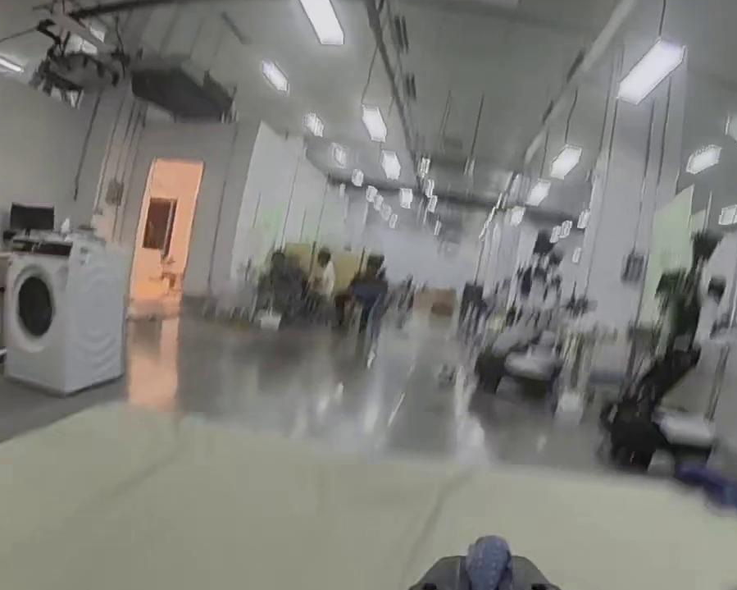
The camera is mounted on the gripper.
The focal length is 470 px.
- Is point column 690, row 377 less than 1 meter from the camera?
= no
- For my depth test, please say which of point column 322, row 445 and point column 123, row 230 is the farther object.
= point column 123, row 230
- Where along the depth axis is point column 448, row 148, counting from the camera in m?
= 8.18
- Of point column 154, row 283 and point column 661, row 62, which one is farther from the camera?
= point column 154, row 283
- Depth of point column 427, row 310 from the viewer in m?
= 7.62
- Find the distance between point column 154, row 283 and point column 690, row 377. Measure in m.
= 7.44
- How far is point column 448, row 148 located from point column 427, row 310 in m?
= 3.02
